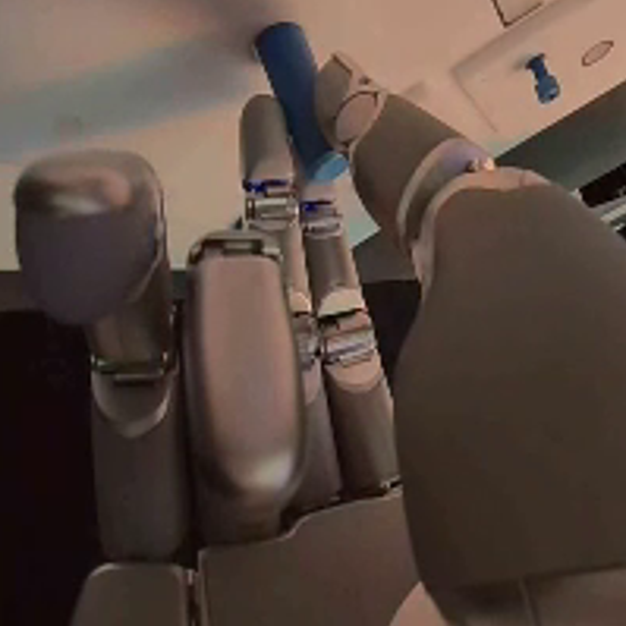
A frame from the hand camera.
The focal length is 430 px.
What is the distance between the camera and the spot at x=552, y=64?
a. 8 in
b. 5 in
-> a
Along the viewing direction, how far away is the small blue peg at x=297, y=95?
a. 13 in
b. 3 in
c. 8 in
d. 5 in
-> d
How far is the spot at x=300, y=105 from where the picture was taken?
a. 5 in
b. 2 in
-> a
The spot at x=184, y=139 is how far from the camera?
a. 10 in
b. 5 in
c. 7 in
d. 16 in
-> c
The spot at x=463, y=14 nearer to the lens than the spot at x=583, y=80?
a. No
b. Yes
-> b
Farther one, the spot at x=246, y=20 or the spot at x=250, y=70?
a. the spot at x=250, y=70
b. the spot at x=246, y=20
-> a
